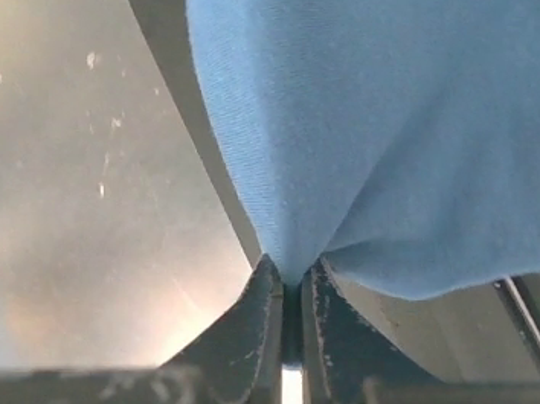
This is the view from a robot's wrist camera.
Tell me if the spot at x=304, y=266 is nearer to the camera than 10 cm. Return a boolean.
False

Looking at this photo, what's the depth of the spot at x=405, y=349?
Around 31.2 cm.

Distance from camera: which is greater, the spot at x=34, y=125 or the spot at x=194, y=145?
The spot at x=34, y=125.

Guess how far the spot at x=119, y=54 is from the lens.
Around 39.6 cm.

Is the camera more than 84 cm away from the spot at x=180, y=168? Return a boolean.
False

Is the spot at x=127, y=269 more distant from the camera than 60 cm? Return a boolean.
False

